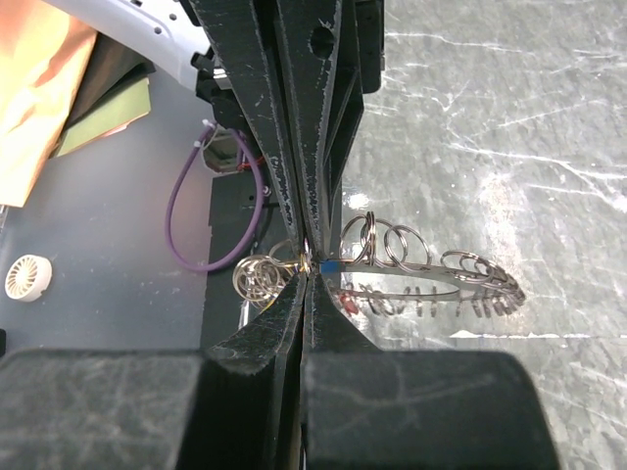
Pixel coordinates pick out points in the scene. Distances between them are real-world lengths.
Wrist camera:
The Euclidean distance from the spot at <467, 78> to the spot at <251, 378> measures 46.2 cm.
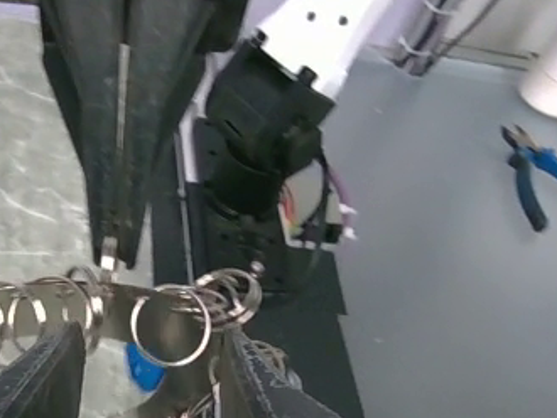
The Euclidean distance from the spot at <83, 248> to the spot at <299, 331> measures 18.1 cm.
